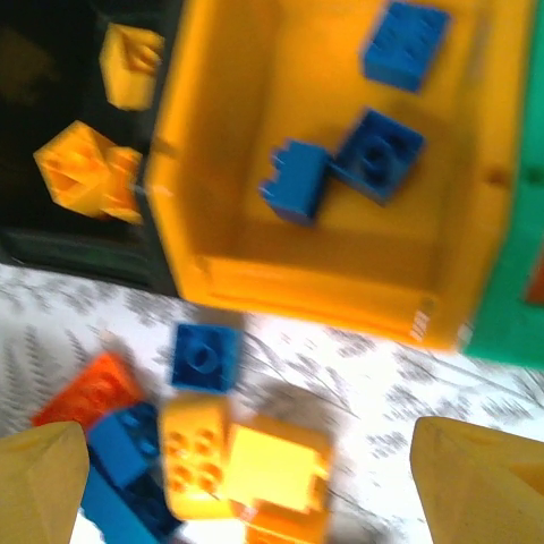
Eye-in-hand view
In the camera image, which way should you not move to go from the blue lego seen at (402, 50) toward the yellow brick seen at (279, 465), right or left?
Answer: Right.
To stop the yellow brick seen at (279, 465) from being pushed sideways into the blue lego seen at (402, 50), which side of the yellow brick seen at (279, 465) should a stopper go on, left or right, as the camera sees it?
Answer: Right.
